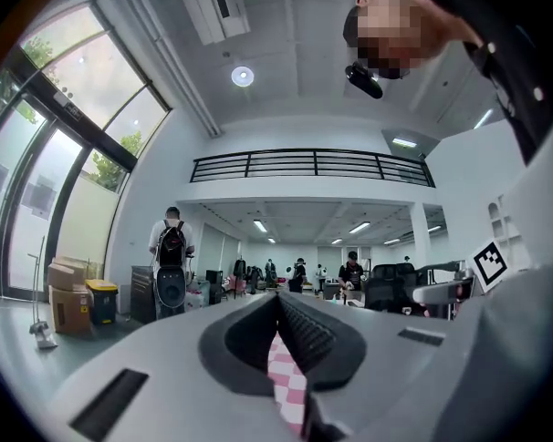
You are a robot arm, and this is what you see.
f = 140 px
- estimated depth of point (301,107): 338 centimetres
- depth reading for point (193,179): 322 centimetres
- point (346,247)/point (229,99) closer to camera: point (229,99)
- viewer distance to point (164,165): 241 centimetres
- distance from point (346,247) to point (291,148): 513 centimetres
